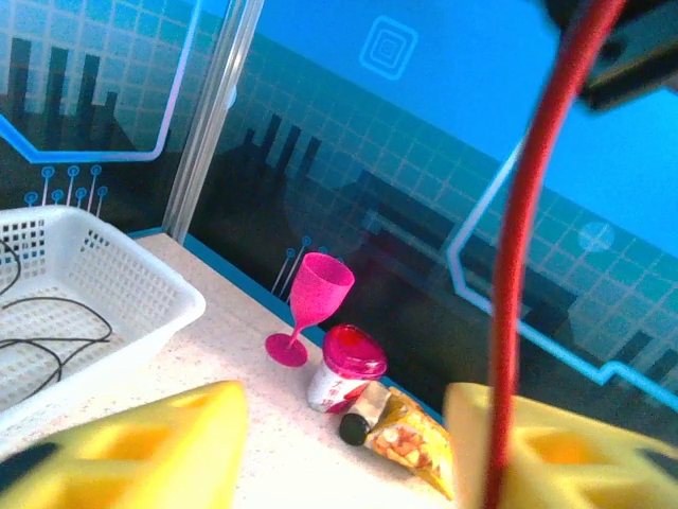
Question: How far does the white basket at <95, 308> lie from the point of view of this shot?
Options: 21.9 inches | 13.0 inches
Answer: 21.9 inches

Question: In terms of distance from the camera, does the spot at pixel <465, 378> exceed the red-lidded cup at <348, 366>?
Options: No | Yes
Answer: Yes

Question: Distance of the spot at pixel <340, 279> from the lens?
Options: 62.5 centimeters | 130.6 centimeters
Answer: 62.5 centimeters

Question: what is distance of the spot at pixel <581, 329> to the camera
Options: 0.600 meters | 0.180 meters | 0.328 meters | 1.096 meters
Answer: 0.600 meters

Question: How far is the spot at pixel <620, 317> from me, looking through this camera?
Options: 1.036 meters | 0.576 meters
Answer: 0.576 meters

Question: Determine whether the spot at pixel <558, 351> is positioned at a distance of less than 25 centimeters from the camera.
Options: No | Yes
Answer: No

